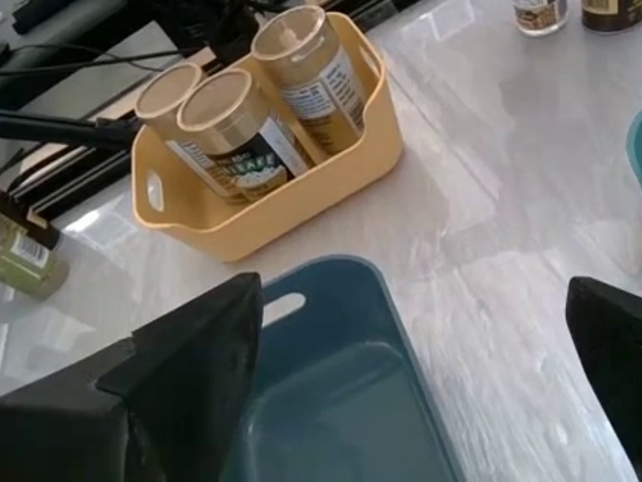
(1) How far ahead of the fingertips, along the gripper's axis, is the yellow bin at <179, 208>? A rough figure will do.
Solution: About 28 centimeters, forward only.
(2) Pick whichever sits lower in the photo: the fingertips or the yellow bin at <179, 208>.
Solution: In the photo, the fingertips appear lower than the yellow bin at <179, 208>.
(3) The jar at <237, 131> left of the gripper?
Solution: Yep
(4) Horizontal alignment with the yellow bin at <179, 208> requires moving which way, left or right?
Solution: Left for the yellow bin at <179, 208>.
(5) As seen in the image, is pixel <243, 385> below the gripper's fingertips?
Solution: Yep.
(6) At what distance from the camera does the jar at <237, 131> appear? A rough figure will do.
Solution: Depth: 32 centimeters.
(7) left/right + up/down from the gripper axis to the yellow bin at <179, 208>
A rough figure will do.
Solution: Move the gripper 17 centimeters left and 8 centimeters down.
